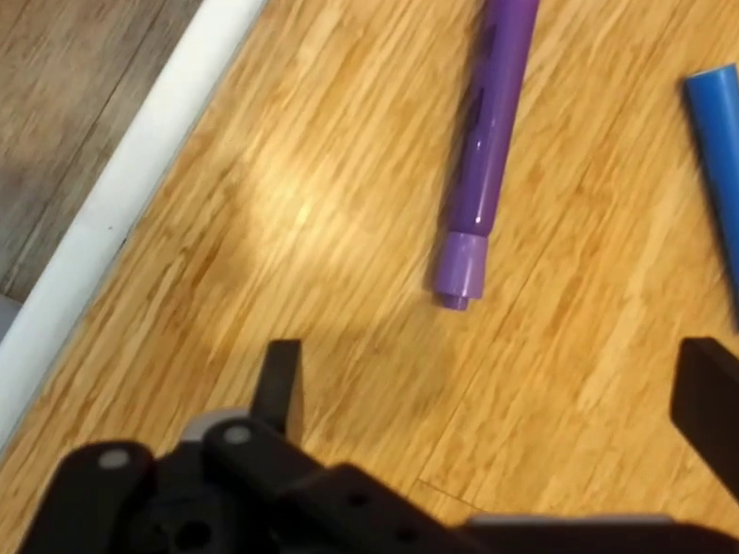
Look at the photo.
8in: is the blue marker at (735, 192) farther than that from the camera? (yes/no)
Yes.
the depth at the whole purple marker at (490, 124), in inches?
9.8in.
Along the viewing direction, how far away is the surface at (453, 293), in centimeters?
25.3cm.
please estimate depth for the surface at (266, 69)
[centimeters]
23.9cm.
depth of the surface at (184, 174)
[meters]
0.235m.
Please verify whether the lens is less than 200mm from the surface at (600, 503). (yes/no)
No.
